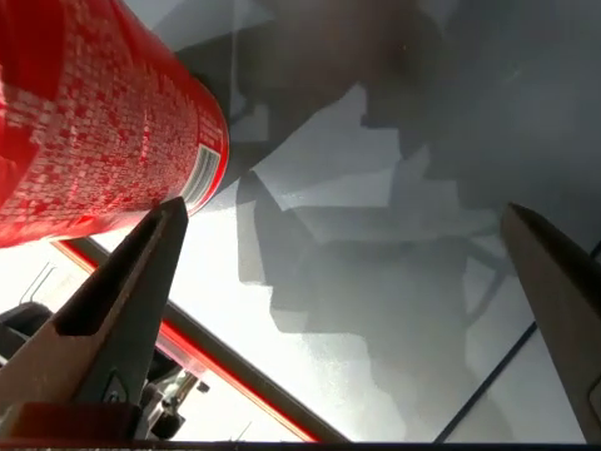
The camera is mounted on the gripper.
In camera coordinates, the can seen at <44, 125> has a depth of 6.8 centimetres.
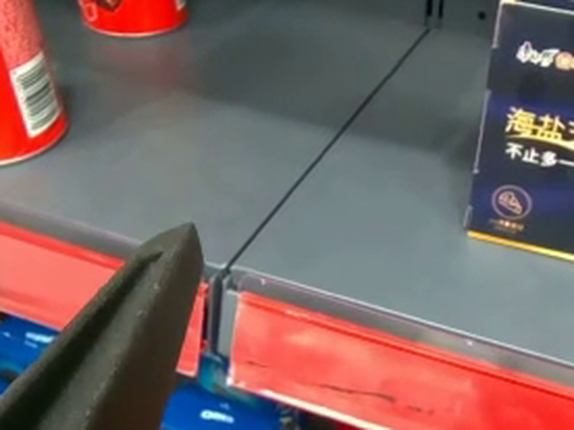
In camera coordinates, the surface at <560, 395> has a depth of 23.0 centimetres.
